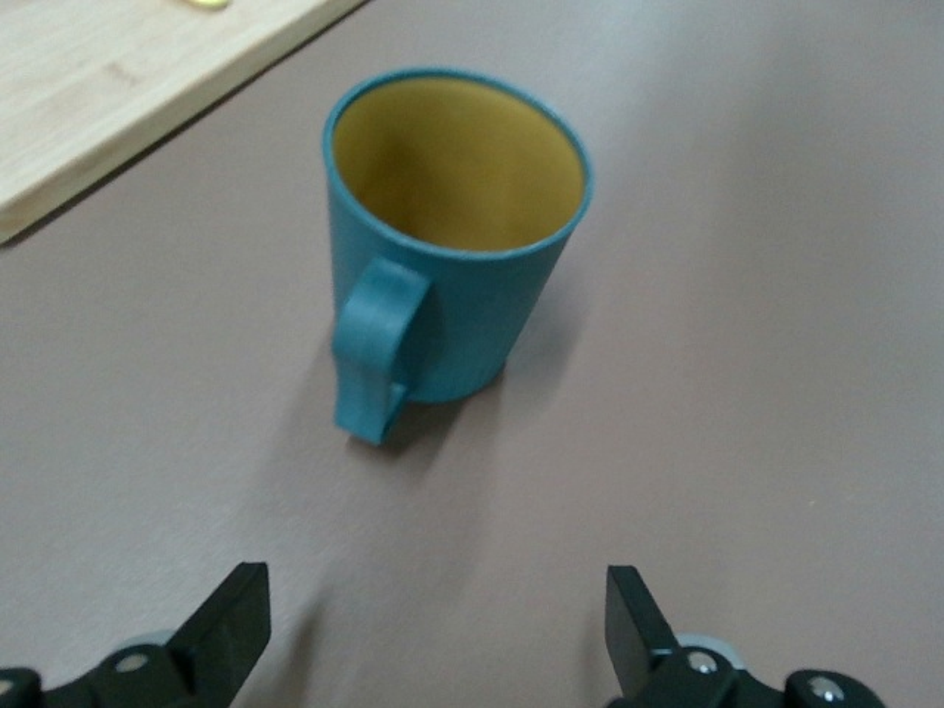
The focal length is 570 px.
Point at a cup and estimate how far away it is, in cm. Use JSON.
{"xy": [460, 180], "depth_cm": 22.2}
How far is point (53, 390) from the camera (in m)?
0.203
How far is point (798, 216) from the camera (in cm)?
34.5
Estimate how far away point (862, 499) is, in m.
0.251
